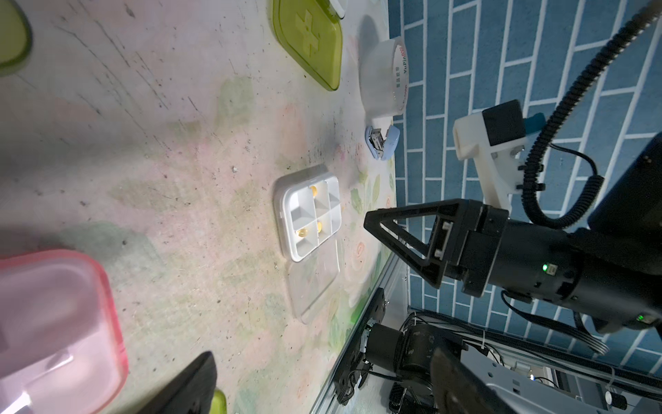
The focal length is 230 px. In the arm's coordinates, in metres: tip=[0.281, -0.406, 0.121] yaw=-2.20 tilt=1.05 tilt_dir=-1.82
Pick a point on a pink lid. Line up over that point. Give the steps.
Pink lid: pixel (63, 354)
Spot straight below the gripper: (186, 293)
Offset right in the image ≈ -0.058 m
Offset up in the image ≈ 0.003 m
Image right, in the arm's axes = (cos(yaw), sin(yaw)) = (cos(-2.20), sin(-2.20)) = (-0.589, -0.808)
Image up, in the arm's axes = (-sin(yaw), cos(yaw)) = (0.808, -0.589)
Move = offset right * image right + offset up * image up = -0.058 * (-0.589, -0.808) + 0.003 * (0.808, -0.589) = (0.037, 0.045) m
Target = tip + move = (0.281, -0.406) + (0.037, 0.045) = (0.318, -0.361) m
Length of the move = sqrt(0.037^2 + 0.045^2) = 0.058 m
Lined up already (within 0.02 m)? 0.058 >= 0.02, so no
